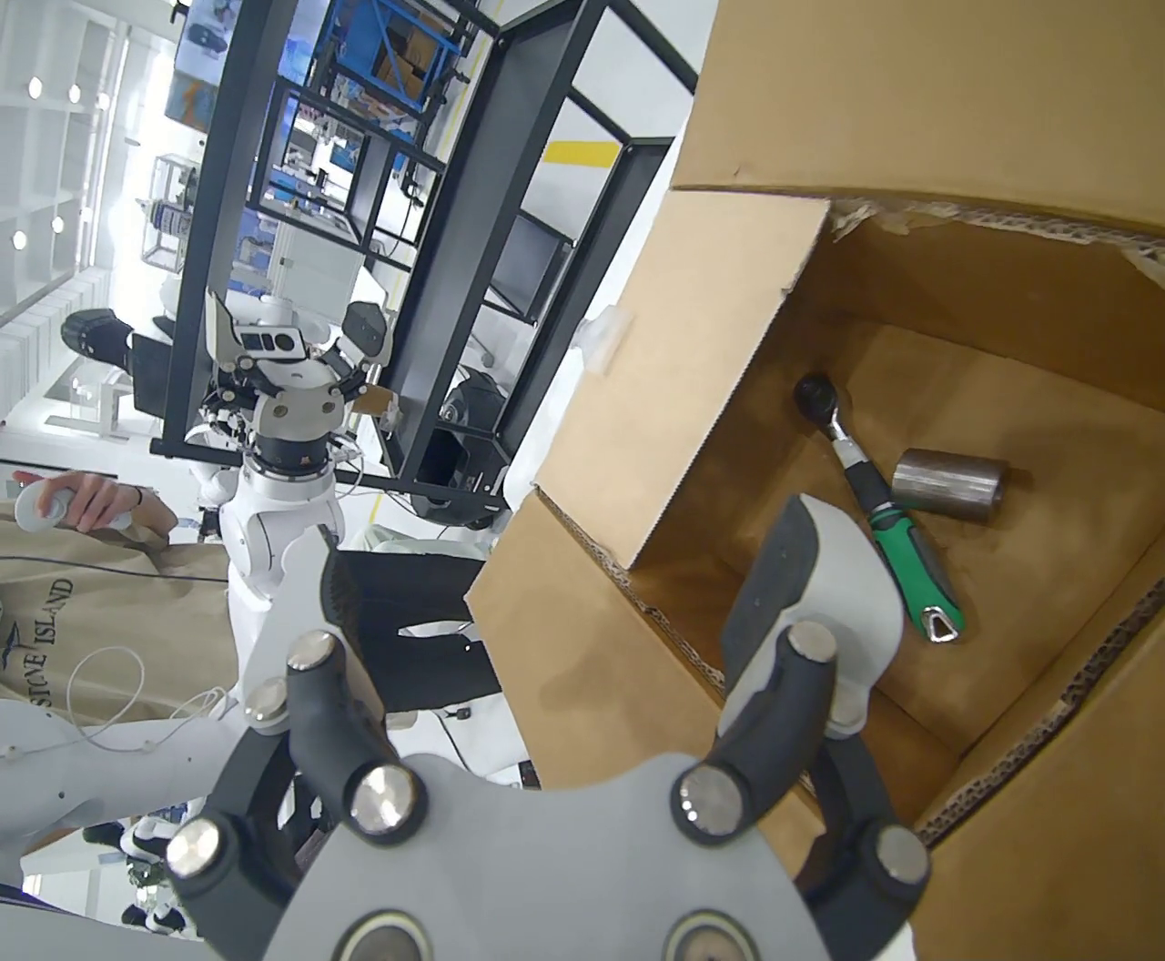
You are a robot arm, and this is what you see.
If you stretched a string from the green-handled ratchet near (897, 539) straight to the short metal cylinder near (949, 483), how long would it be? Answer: 0.047 m
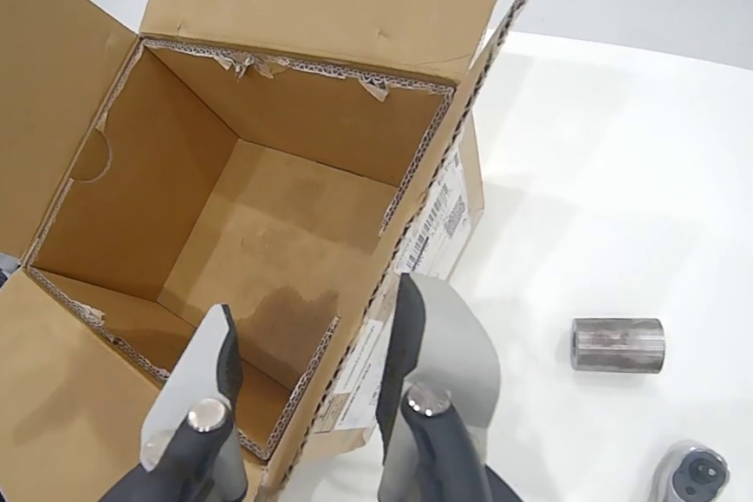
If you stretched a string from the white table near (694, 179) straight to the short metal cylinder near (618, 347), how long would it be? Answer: 0.150 m
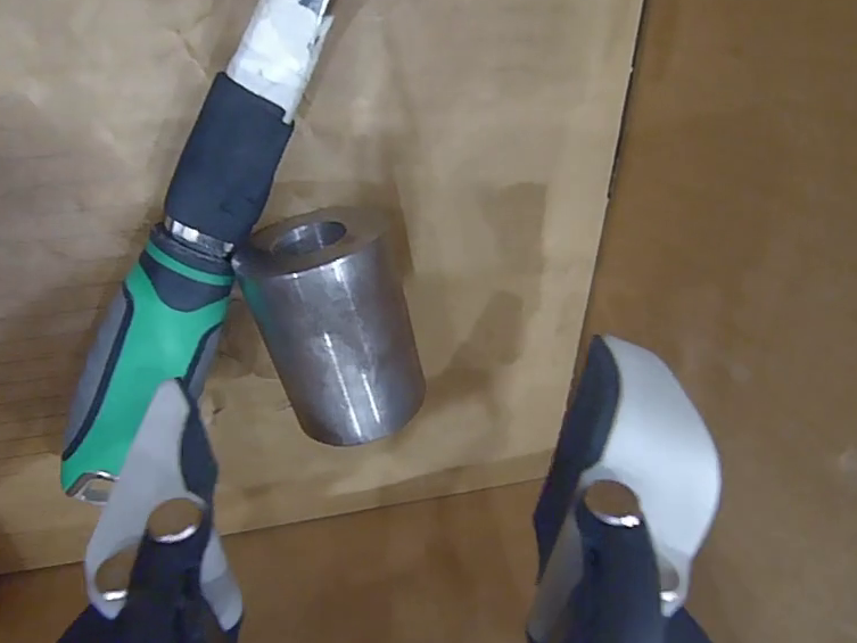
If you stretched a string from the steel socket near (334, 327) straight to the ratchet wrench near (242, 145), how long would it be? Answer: 0.045 m
